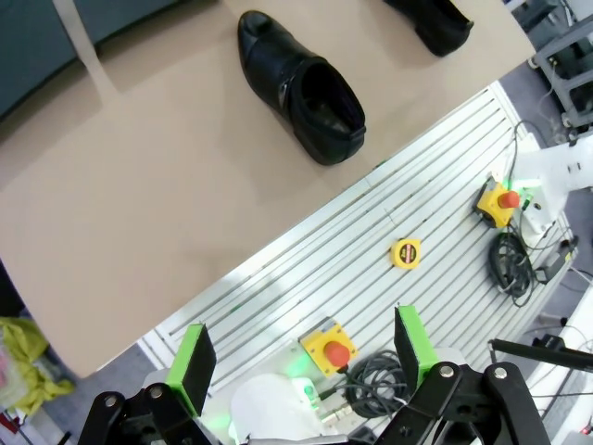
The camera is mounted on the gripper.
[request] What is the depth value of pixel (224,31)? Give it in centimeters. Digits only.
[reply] 45.8
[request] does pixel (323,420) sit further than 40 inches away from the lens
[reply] No.
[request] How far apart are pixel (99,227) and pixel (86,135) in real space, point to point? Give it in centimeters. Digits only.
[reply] 13.5
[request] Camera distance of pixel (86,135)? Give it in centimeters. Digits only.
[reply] 40.4
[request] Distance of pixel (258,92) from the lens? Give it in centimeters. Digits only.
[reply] 45.7
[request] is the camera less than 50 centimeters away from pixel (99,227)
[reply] Yes.
